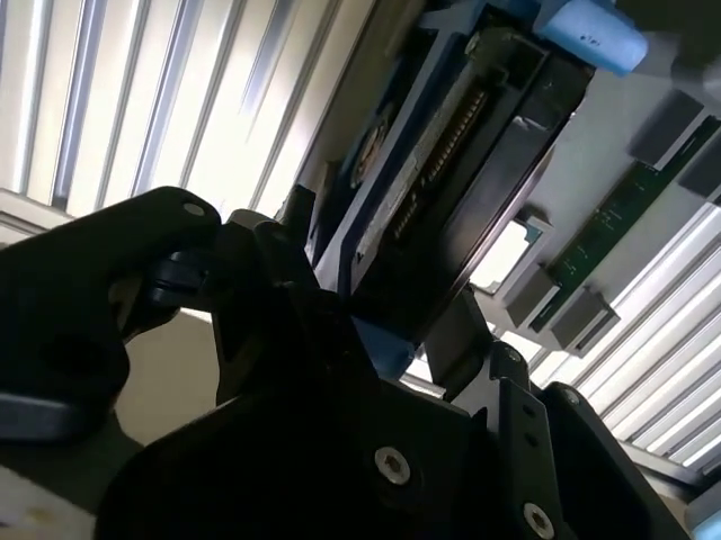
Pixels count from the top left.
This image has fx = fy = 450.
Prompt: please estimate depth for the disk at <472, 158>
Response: Approximately 3.4 in.

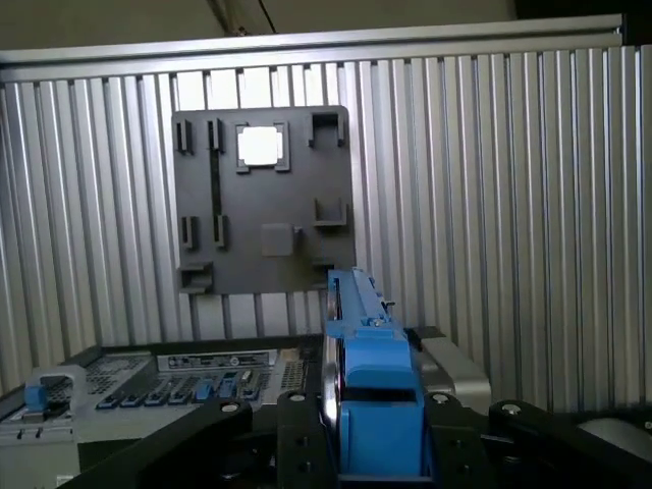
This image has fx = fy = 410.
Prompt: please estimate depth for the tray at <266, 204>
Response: Approximately 18.7 in.

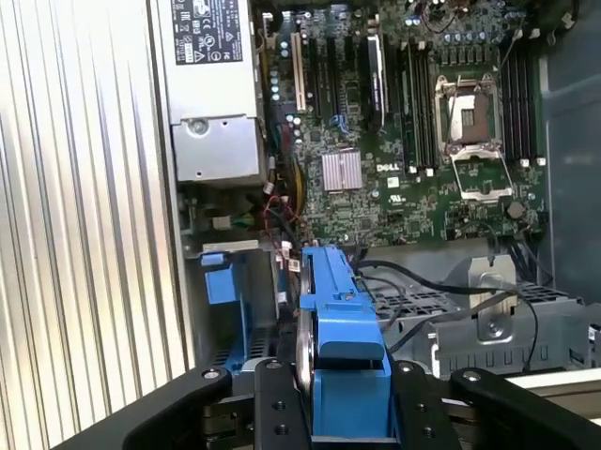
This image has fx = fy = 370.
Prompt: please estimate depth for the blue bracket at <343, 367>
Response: Approximately 4.1 in.

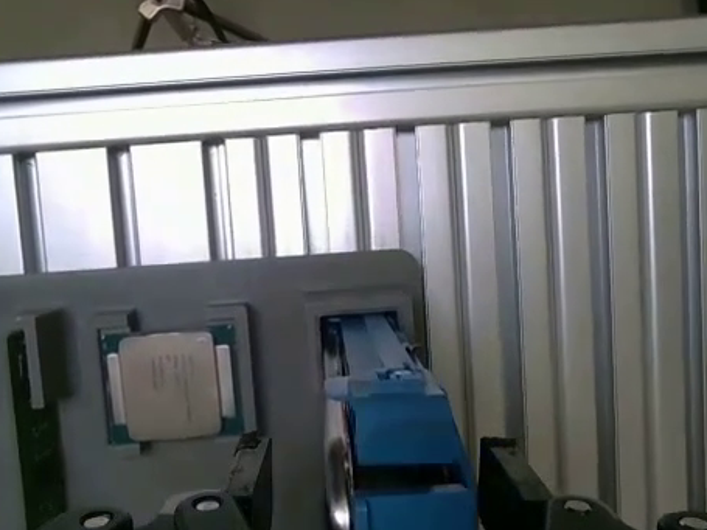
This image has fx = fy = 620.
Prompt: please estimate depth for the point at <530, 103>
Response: Approximately 10.5 in.

